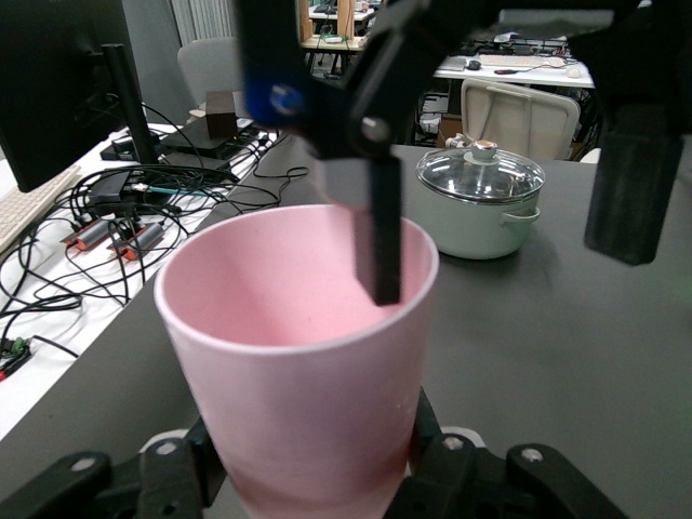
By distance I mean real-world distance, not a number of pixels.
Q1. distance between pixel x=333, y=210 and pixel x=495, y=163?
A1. approx. 722 millimeters

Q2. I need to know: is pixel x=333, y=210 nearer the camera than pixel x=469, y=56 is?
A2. yep

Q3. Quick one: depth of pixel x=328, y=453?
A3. approx. 95 millimeters

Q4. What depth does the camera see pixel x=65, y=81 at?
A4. approx. 769 millimeters

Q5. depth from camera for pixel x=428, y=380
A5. approx. 586 millimeters

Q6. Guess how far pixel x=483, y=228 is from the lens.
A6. approx. 742 millimeters

